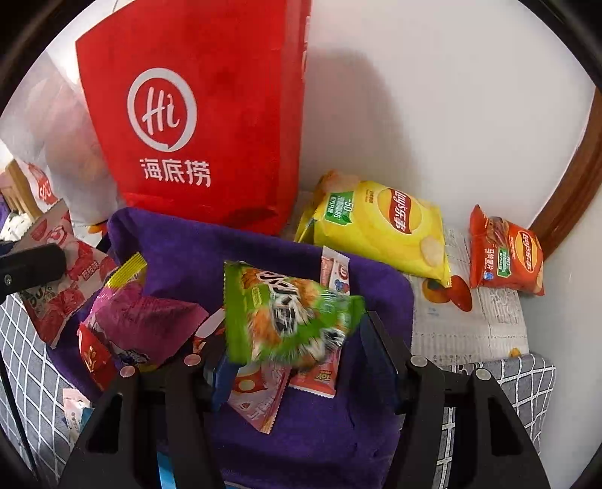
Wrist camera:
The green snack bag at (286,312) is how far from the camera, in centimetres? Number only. 8.3
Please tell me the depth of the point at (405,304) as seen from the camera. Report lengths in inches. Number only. 7.7
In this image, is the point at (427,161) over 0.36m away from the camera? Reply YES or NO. NO.
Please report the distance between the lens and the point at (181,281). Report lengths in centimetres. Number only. 21.3
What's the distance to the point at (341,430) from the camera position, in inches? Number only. 5.7
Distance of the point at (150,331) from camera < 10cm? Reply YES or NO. NO.
